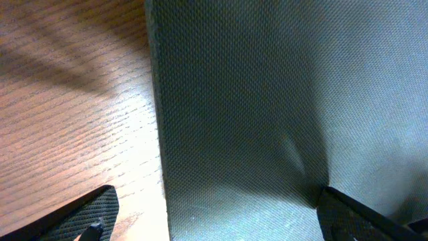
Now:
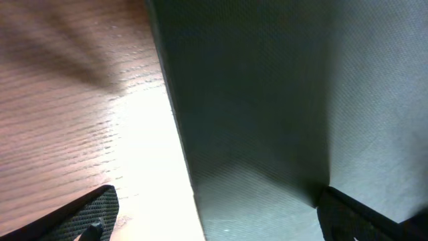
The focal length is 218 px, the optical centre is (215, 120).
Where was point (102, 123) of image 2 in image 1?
[92, 122]
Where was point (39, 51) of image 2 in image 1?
[13, 57]
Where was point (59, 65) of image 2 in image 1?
[36, 68]
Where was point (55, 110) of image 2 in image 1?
[44, 115]
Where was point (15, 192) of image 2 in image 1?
[23, 201]
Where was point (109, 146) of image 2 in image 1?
[105, 144]
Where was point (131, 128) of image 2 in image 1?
[123, 122]
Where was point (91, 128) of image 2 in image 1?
[83, 129]
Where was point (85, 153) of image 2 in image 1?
[82, 154]
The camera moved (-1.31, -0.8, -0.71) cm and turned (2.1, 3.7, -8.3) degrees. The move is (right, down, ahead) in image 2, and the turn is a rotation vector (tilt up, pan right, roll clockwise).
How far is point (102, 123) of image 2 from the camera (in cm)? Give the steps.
In image 1: (92, 122)
Lens distortion: small
Corrected for the turn = (92, 122) rotated by (-2.1, -3.7, 8.3) degrees = (73, 111)
Shift in x = 73 - 102 = -29 px
Pixels from centre = 73 - 215 = -142 px
Depth = (focal length * move right - pixels from centre * move ahead) / shift = (218 * (-1.31) - (-142) * (-0.71)) / (-29) = (-285.58 - 100.82) / (-29) = -386.4 / (-29) = 13.3 cm
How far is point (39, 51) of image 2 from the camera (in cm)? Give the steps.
In image 1: (13, 57)
Lens distortion: small
Corrected for the turn = (13, 57) rotated by (-2.1, -3.7, 8.3) degrees = (0, 31)
Shift in x = 0 - 39 = -39 px
Pixels from centre = 0 - 215 = -215 px
Depth = (focal length * move right - pixels from centre * move ahead) / shift = (218 * (-1.31) - (-215) * (-0.71)) / (-39) = (-285.58 - 152.65) / (-39) = -438.23 / (-39) = 11.2 cm
